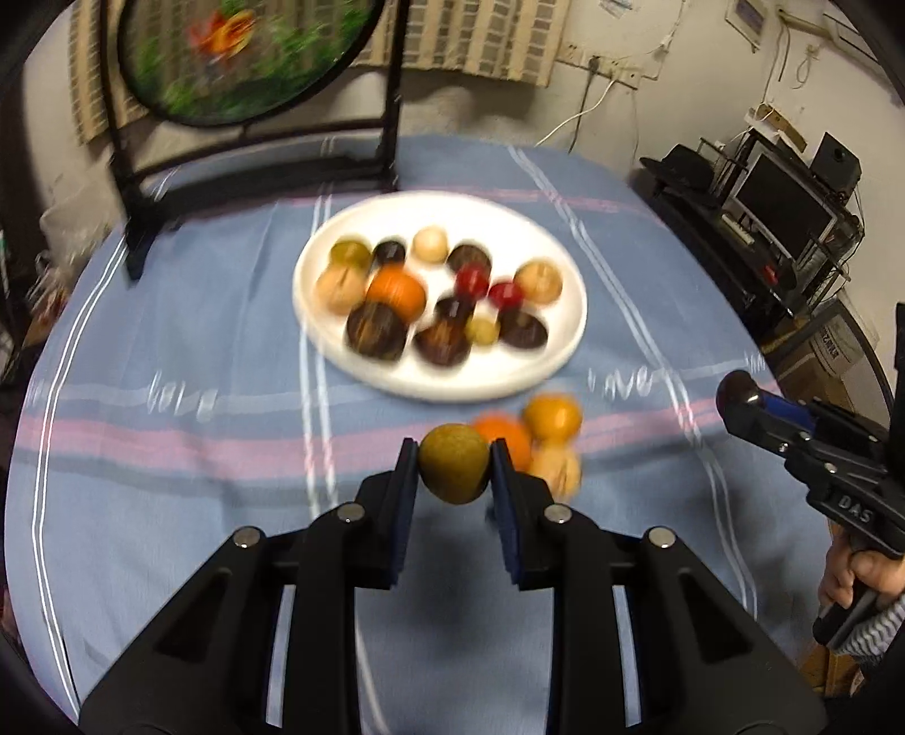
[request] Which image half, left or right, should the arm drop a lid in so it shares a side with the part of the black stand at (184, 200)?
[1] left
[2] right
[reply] 1
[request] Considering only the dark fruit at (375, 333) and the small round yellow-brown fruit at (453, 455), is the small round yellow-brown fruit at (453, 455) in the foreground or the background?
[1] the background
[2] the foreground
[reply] 2
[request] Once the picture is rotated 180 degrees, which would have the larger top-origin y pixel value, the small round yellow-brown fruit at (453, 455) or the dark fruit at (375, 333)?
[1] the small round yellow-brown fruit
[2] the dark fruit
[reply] 2
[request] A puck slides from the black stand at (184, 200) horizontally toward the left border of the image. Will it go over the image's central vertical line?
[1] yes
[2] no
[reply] 2
